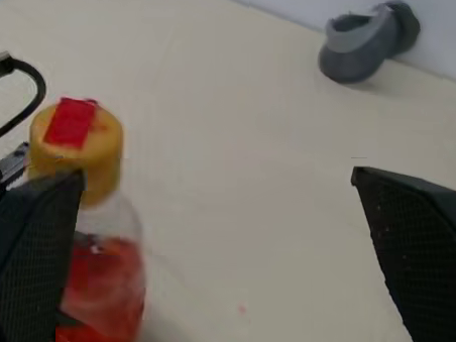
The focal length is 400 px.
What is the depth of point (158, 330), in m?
0.25
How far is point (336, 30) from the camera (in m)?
0.55
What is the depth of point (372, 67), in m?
0.51
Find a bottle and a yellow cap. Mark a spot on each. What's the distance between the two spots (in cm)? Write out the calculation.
Bottle: at (76, 134), depth ≈ 11.5 cm
Yellow cap: at (98, 156), depth ≈ 11.6 cm
Offset in the image plane ≈ 0.9 cm
Depth offset = 11.6 − 11.5 = 0.1 cm
Straight-line distance = √(offset in the image plane² + depth offset²) = √(0.9² + 0.1²) = 0.9 cm
